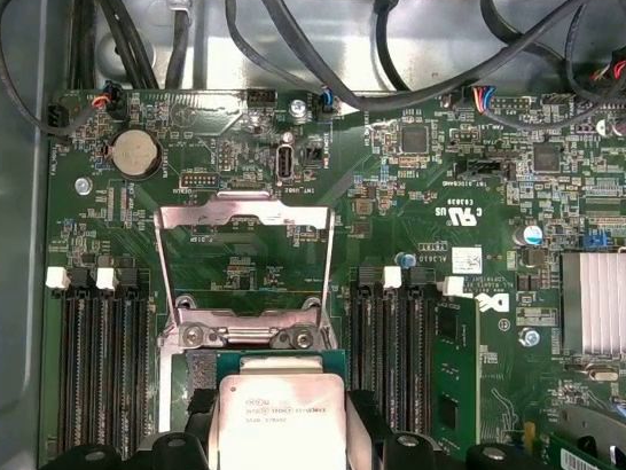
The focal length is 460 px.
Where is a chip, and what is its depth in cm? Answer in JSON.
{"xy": [546, 159], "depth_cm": 19.8}
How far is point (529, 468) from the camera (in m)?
0.10
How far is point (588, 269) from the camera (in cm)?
18.4
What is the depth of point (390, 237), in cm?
19.7
